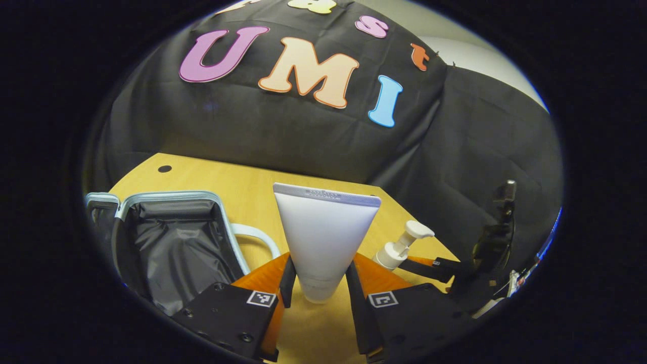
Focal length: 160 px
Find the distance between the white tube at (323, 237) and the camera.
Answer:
approximately 8.5 cm
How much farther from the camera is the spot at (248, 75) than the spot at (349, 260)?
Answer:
approximately 28.0 cm
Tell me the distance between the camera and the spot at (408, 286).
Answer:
approximately 7.1 cm
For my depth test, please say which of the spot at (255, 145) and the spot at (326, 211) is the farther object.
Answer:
the spot at (255, 145)
